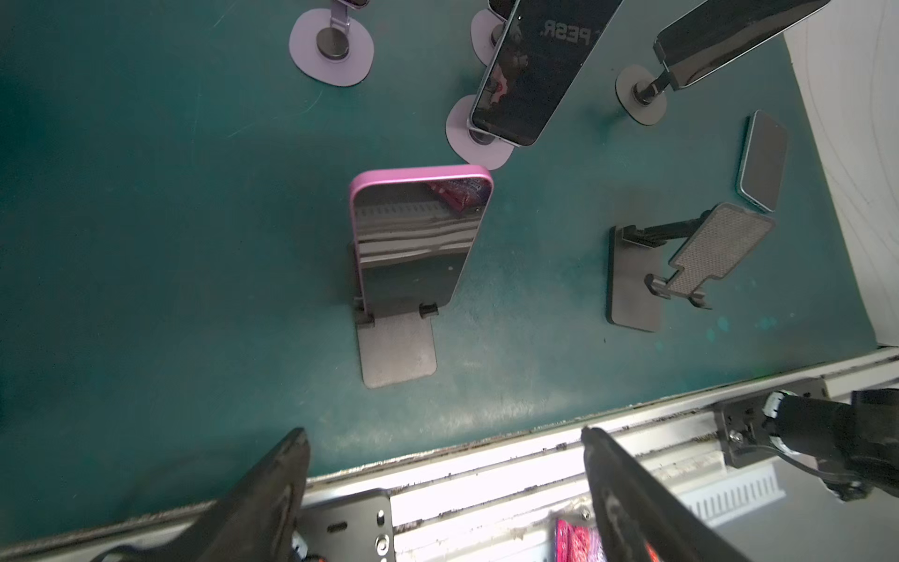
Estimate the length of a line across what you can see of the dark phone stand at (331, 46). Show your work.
Actual size ≈ 8.5 cm
Opposite edges: (295, 63), (367, 31)
Size in the image = √((367 - 295)² + (63 - 31)²) = 79 px
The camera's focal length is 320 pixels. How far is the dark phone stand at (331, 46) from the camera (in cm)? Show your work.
Depth = focal length · actual size / size in the image = 320 · 8.5 / 79 = 34.4 cm
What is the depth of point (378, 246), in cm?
17.6
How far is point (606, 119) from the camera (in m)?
0.414
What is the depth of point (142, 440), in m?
0.241
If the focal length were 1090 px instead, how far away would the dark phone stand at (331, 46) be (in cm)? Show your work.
Depth = focal length · actual size / size in the image = 1090 · 8.5 / 79 = 117.3 cm
